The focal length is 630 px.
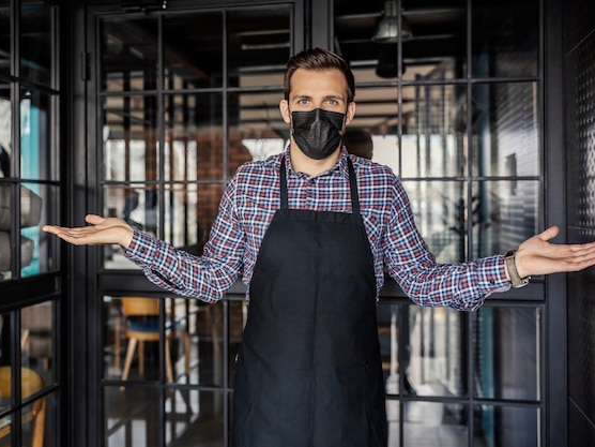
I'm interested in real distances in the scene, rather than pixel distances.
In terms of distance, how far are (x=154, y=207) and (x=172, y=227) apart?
1.03 feet

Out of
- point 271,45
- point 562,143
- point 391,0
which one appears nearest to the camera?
point 562,143

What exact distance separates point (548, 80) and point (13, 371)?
93.4 inches

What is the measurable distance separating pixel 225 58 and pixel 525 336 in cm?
214

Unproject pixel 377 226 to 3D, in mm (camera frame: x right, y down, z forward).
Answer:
(239, 10, 1900)

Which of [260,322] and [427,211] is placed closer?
[260,322]

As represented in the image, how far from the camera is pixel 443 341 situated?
17.0ft

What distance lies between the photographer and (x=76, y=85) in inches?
108

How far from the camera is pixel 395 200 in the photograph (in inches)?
76.3

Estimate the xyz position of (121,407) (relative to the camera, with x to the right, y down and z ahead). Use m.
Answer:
(-1.25, 1.30, 4.46)

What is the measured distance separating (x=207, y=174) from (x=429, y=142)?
2.62 metres

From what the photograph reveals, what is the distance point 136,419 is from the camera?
13.6 feet

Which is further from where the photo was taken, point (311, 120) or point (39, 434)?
point (39, 434)

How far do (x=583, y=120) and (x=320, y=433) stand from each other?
4.55 ft

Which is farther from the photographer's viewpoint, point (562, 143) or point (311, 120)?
point (562, 143)

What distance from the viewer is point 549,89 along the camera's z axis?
2.45 metres

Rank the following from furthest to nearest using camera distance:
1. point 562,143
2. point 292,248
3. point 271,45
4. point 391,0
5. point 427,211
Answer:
point 271,45 > point 427,211 > point 391,0 > point 562,143 > point 292,248

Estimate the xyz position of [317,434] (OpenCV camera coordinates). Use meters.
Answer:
(0.06, 0.59, 1.78)

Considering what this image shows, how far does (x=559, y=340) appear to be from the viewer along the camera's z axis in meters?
2.44

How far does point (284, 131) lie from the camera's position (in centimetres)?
731

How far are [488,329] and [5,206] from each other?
10.1 ft

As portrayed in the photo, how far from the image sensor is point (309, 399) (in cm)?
178

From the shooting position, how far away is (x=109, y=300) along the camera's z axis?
6.01 metres
